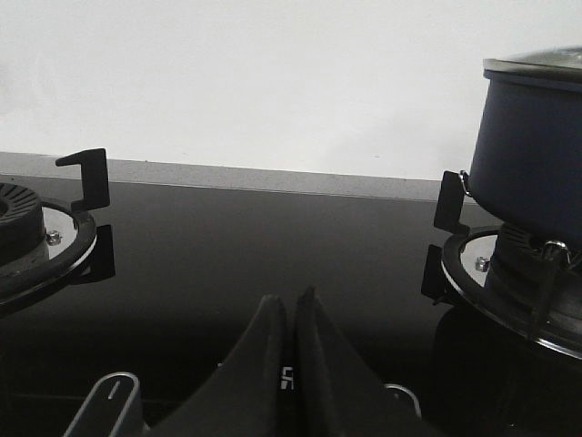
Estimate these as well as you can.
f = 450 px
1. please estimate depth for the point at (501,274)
Roughly 31 centimetres.
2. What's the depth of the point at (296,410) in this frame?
Roughly 11 centimetres.
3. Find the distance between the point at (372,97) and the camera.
Roughly 54 centimetres.
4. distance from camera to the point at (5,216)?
Roughly 30 centimetres.
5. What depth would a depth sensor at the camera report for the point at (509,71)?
Roughly 26 centimetres.
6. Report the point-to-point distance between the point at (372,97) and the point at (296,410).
Roughly 47 centimetres.
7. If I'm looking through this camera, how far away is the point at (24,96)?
Roughly 53 centimetres.
